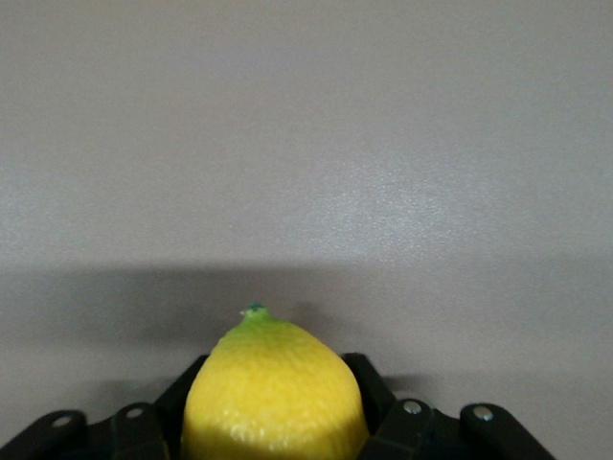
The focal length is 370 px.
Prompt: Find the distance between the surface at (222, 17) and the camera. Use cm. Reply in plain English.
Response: 15.9 centimetres or so.

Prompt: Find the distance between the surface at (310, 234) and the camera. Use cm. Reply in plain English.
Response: The surface at (310, 234) sits about 15.3 centimetres away.

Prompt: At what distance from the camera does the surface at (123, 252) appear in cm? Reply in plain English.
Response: Around 15.2 centimetres.

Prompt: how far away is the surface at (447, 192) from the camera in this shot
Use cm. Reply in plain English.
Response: Somewhere near 15.5 centimetres.

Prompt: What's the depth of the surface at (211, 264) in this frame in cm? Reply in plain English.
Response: 15.2 centimetres from the camera.

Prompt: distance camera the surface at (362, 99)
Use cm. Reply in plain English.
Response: Looks like 15.7 centimetres.

